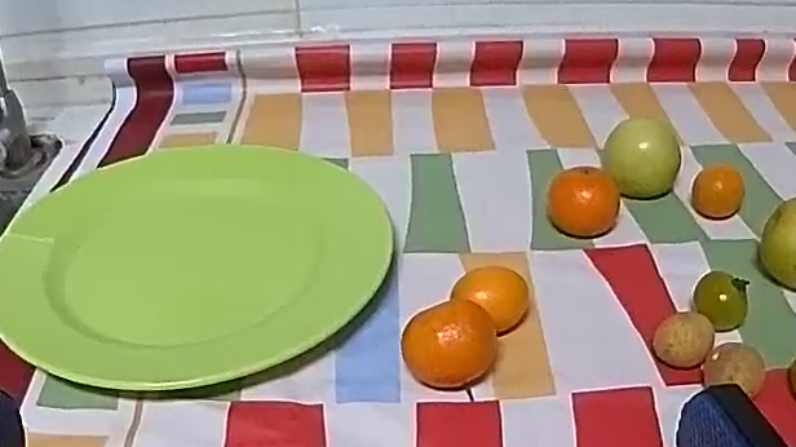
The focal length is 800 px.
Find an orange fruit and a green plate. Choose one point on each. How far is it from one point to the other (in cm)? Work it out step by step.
Orange fruit: pixel (449, 344), depth ≈ 32.6 cm
Green plate: pixel (176, 268), depth ≈ 42.0 cm
Difference across the image ≈ 13.7 cm
Depth difference = 42.0 - 32.6 = 9.4 cm
Straight-line distance = √(difference across the image² + depth difference²) = √(13.7² + 9.4²) = 16.6 cm
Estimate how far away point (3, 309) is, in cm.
36.9
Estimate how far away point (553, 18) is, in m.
0.617
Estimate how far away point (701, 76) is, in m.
0.610
